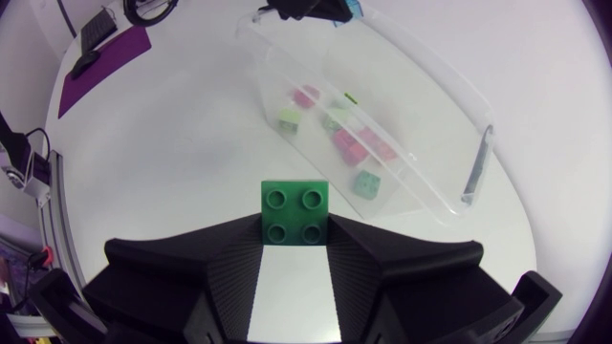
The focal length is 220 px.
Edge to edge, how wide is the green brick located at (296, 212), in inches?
1.2 in
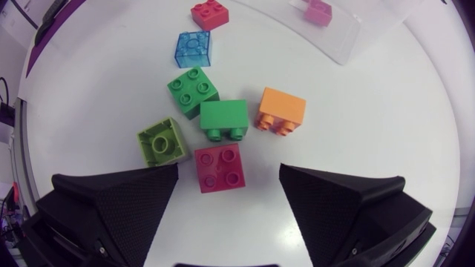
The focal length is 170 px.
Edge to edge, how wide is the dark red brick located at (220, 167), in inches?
1.2 in
